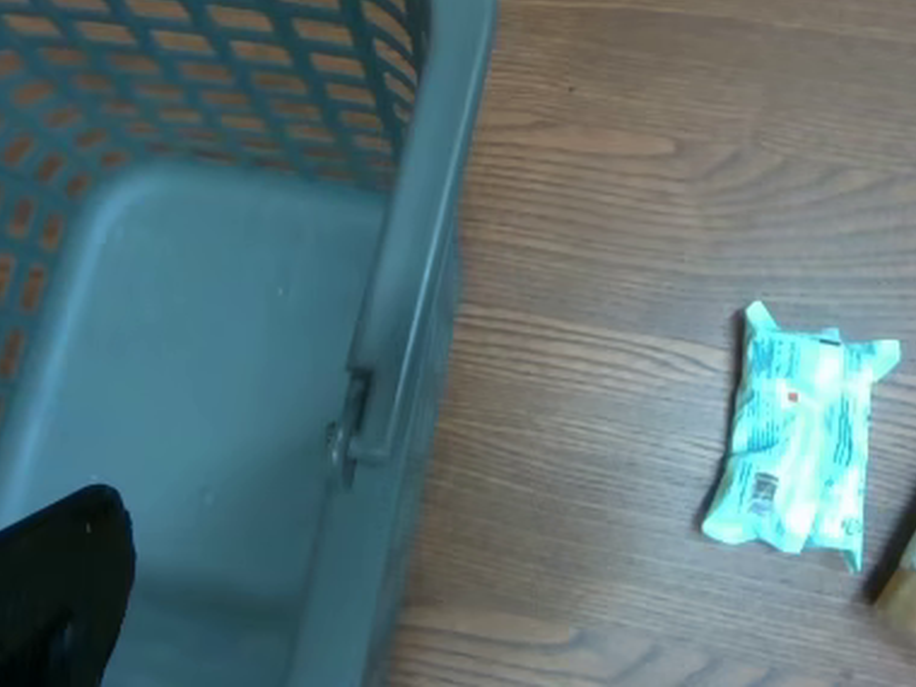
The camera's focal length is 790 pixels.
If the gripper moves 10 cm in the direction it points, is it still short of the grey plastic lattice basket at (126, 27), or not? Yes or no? Yes.
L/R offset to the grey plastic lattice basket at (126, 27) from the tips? 16.8 cm left.
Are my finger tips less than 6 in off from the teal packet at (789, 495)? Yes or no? No.
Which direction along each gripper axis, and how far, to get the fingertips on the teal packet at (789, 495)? 13.0 cm right; 21.2 cm down; 23.3 cm forward.
